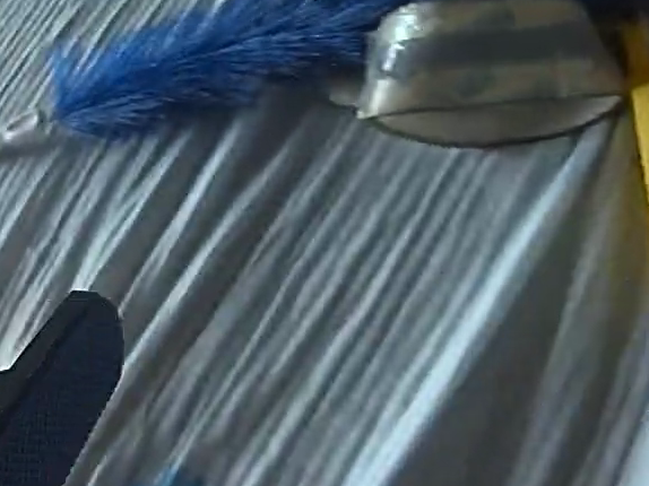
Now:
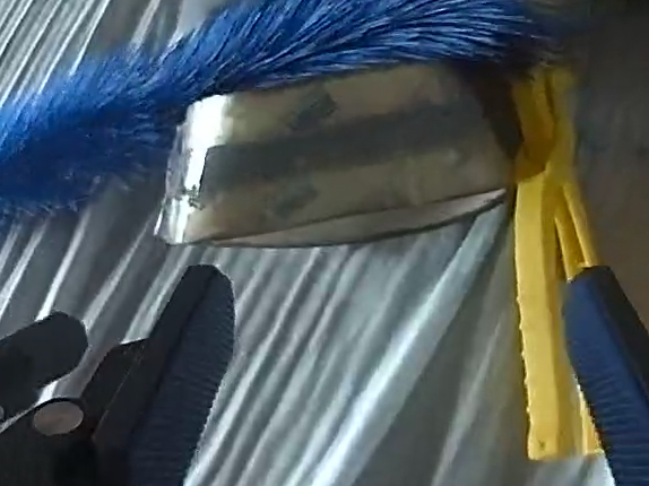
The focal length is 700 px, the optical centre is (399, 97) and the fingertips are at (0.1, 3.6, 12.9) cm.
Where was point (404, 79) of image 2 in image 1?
[562, 5]
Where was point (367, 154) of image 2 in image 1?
[533, 54]
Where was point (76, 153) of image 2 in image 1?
[252, 54]
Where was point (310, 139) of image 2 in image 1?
[495, 39]
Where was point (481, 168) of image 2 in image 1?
[606, 77]
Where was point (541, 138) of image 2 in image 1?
[642, 65]
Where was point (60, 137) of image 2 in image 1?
[238, 40]
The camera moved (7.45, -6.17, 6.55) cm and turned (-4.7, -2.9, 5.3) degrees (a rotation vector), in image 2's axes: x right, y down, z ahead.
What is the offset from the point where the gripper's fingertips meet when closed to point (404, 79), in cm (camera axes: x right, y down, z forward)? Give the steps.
In image 1: (562, 5)
Lens distortion: small
Without the rotation = (562, 5) rotated by (4.7, 2.9, -5.3) degrees = (590, -73)
Shift in x = 590 - 404 = 186 px
Pixels from centre = 590 - 399 = 191 px
Depth = (focal length * move right - pixels from centre * move ahead) / shift = (700 * 7.45 - 191 * 6.55) / 186 = (5215 - 1251.05) / 186 = 3963.95 / 186 = 21.3 cm
Right of the camera = (x - centre x) * depth / focal length = (404 - 399) * 21.3 / 700 = 0.2 cm
Down from the camera = (y - centre y) * depth / focal length = (79 - 97) * 21.3 / 700 = -0.5 cm
From the fingertips = (right, down, depth) - fingertips = (0.2, -0.5, 21.3) - (0.1, 3.6, 12.9) = (0.1, -4.1, 8.4) cm
Between the fingers? no
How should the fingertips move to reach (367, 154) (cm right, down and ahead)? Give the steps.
In image 1: (533, 54)
Lens distortion: small
Without the rotation = (533, 54) rotated by (4.7, 2.9, -5.3) degrees = (564, -19)
Shift in x = 564 - 367 = 197 px
Pixels from centre = 564 - 399 = 165 px
Depth = (focal length * move right - pixels from centre * move ahead) / shift = (700 * 7.45 - 165 * 6.55) / 197 = (5215 - 1080.75) / 197 = 4134.25 / 197 = 21.0 cm
Right of the camera = (x - centre x) * depth / focal length = (367 - 399) * 21.0 / 700 = -1.0 cm
Down from the camera = (y - centre y) * depth / focal length = (154 - 97) * 21.0 / 700 = 1.7 cm
From the fingertips = (right, down, depth) - fingertips = (-1.0, 1.7, 21.0) - (0.1, 3.6, 12.9) = (-1.1, -1.9, 8.1) cm
Between the fingers? no
